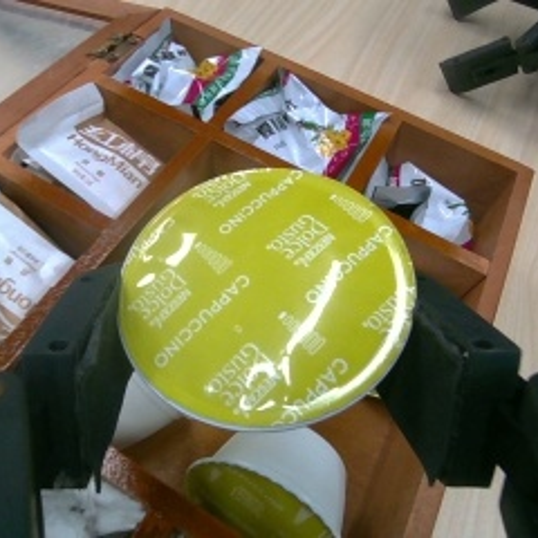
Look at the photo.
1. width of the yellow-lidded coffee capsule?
53 millimetres.
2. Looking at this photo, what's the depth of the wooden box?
155 millimetres.
